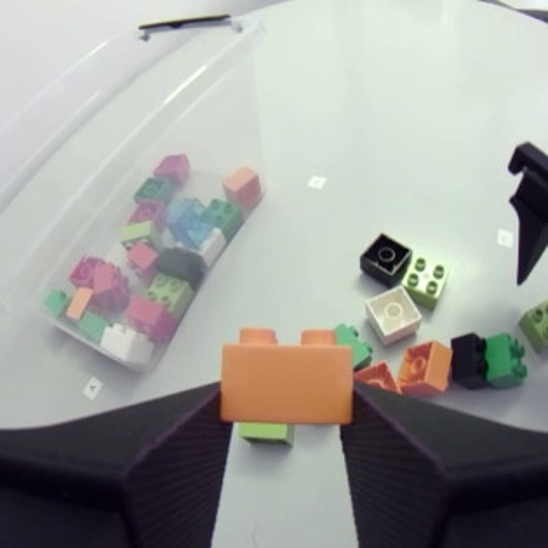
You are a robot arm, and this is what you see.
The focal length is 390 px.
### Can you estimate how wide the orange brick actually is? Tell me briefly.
0.8 inches, roughly.

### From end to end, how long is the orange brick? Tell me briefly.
Estimated 1.3 inches.

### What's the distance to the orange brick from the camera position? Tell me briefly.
3.7 inches from the camera.

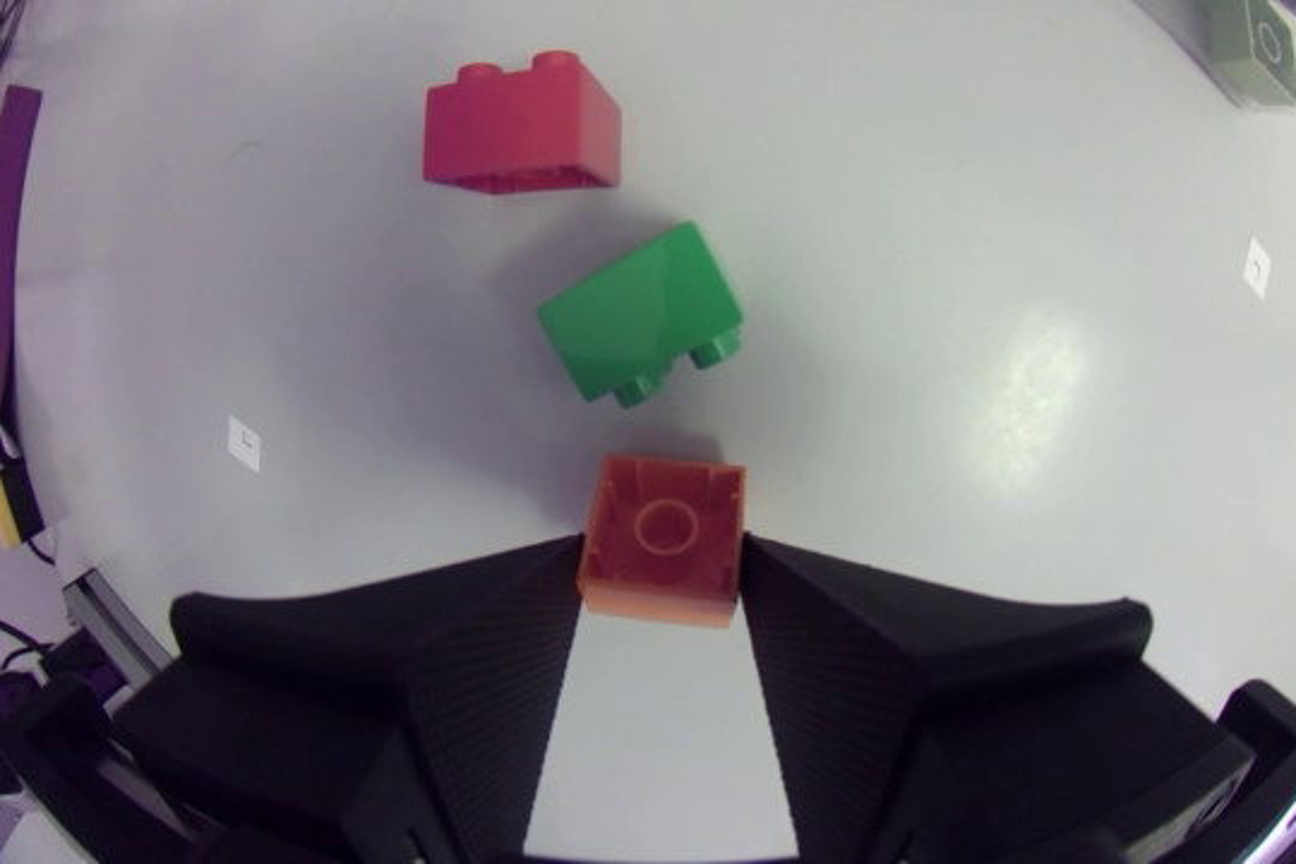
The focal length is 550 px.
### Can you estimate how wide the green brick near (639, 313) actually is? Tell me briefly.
0.8 inches, roughly.

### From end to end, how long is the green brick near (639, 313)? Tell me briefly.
Estimated 1.2 inches.

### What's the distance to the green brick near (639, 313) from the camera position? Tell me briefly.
3.5 inches from the camera.

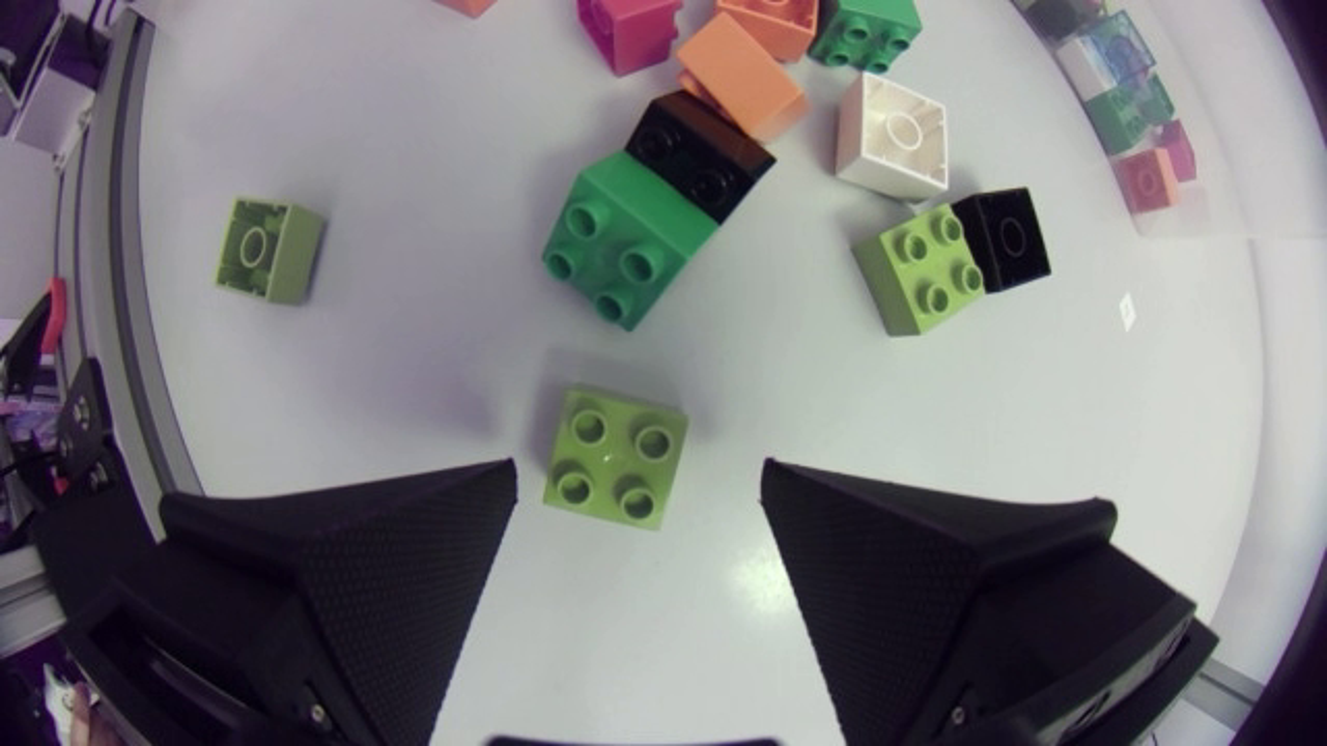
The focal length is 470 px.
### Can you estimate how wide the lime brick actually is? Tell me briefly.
1.2 inches, roughly.

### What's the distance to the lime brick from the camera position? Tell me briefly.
4.6 inches from the camera.

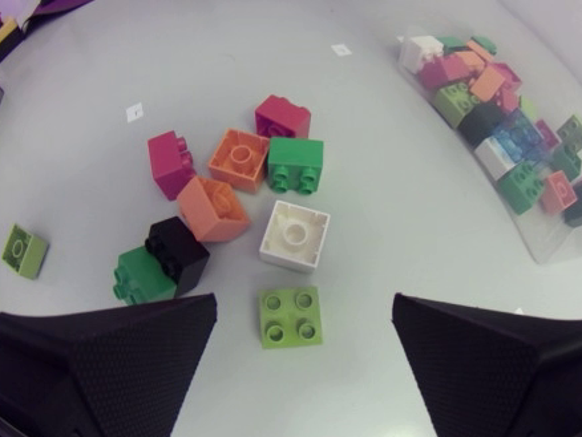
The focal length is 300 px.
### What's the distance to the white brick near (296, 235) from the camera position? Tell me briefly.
6.7 inches from the camera.

